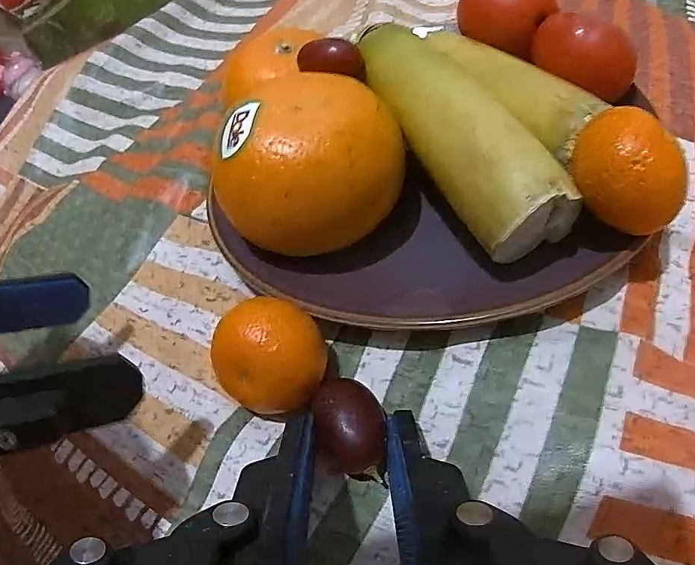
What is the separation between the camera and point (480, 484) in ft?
0.347

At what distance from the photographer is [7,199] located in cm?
29.3

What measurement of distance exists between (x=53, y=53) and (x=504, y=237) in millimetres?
1715

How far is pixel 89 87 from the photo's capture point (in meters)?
0.313

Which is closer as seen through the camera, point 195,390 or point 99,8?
point 195,390

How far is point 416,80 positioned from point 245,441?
129 mm

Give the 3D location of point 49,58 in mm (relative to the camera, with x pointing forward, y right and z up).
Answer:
(1248, -1033, 805)

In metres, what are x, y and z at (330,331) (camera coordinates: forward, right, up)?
(0.147, -0.005, -0.015)

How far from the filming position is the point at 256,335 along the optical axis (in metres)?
0.123

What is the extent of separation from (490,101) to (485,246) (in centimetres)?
4.8

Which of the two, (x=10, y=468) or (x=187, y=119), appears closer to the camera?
(x=10, y=468)

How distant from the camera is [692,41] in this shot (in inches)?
7.41

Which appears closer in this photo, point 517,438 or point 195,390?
point 517,438

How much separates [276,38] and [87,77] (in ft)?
0.748

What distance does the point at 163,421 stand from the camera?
14.0 cm

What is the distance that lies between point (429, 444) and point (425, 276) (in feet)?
0.180

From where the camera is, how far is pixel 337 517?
4.42 inches

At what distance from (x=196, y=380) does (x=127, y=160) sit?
0.576 feet

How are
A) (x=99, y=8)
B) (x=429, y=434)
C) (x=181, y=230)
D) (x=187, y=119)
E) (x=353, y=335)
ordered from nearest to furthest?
(x=429, y=434)
(x=353, y=335)
(x=181, y=230)
(x=187, y=119)
(x=99, y=8)

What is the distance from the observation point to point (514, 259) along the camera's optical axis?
135 mm

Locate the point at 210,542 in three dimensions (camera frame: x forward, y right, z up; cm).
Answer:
(6.7, -2.3, -4.3)

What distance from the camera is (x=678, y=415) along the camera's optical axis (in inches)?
3.90

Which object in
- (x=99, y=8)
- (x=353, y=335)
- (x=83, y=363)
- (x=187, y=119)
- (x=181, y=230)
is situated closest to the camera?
(x=83, y=363)
